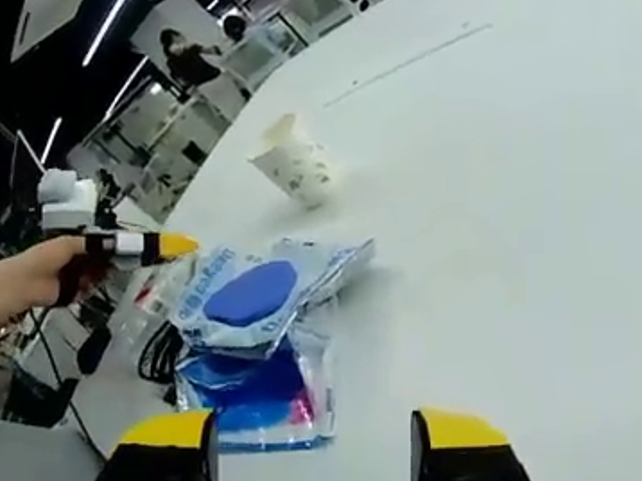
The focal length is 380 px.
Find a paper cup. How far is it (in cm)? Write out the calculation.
Location: (293, 160)
Edge pixels: (276, 186), (318, 144)
Size in the image = sqrt((318 - 276)^2 + (186 - 144)^2) = 59 px
Real size: about 5.7 cm
Distance from the camera = focal length * real size / size in the image = 380 * 5.7 / 59 = 36.7 cm
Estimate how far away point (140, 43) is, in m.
4.47
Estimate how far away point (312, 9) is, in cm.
247.2
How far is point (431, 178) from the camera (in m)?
0.29
